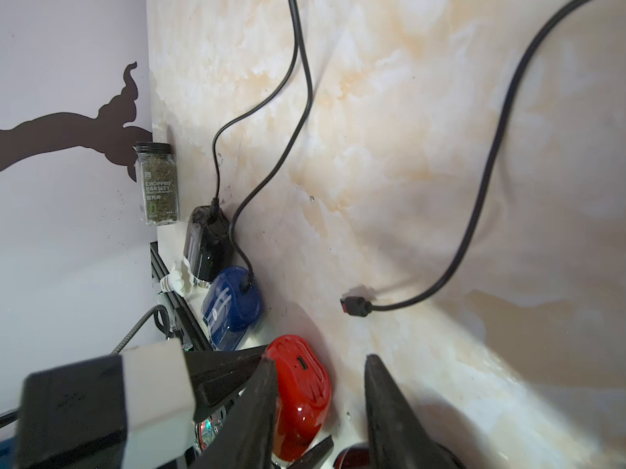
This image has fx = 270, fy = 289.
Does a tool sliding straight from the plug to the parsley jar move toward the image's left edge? yes
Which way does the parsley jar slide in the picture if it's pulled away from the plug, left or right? left
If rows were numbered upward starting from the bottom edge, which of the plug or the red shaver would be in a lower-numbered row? the red shaver
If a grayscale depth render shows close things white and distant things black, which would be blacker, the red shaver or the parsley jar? the parsley jar
